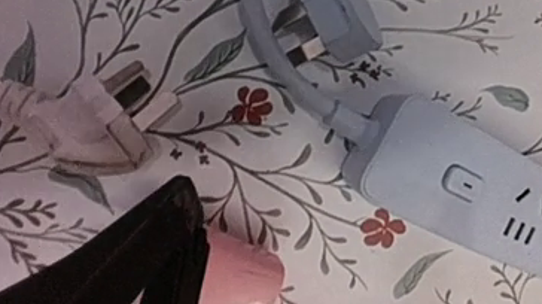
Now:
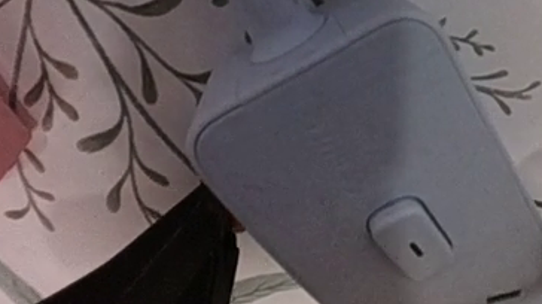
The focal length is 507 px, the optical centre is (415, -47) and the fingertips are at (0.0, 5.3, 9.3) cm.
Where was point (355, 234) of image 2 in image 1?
[440, 191]
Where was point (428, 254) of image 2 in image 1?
[474, 186]
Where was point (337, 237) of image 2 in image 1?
[434, 196]
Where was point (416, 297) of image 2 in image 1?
[480, 210]
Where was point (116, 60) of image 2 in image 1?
[296, 193]
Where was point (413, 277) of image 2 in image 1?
[473, 200]
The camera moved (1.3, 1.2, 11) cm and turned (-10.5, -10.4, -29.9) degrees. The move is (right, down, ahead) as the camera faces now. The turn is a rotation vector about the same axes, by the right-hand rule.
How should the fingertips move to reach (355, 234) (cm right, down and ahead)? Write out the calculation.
In image 1: (440, 191)
Lens distortion: significant, but it mostly cancels in the depth
Without the rotation = (440, 191) rotated by (10.5, 10.4, 29.9) degrees = (432, 95)
Shift in y = 95 - 234 = -139 px
Pixels from centre = 95 - (-47) = 142 px
Depth = (focal length * move down - pixels from centre * move ahead) / shift = (507 * 1.2 - 142 * 11) / (-139) = (608.4 - 1562) / (-139) = -953.6 / (-139) = 6.9 cm
Right of the camera: about -0.9 cm
Down from the camera: about 4.3 cm
Offset = (right, down, depth) - fingertips = (-0.9, 4.3, 6.9) - (0.0, 5.3, 9.3) = (-0.9, -1.0, -2.4) cm
Would the fingertips close on that exact spot? no
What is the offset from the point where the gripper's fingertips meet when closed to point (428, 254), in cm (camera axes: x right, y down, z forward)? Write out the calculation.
In image 1: (474, 186)
Lens distortion: significant, but it mostly cancels in the depth
Without the rotation = (474, 186) rotated by (10.5, 10.4, 29.9) degrees = (462, 109)
Shift in y = 109 - 254 = -145 px
Pixels from centre = 109 - (-47) = 156 px
Depth = (focal length * move down - pixels from centre * move ahead) / shift = (507 * 1.2 - 156 * 11) / (-145) = (608.4 - 1716) / (-145) = -1107.6 / (-145) = 7.6 cm
Right of the camera: about 0.2 cm
Down from the camera: about 5.2 cm
Offset = (right, down, depth) - fingertips = (0.2, 5.2, 7.6) - (0.0, 5.3, 9.3) = (0.2, -0.1, -1.7) cm
Would the fingertips close on that exact spot? yes
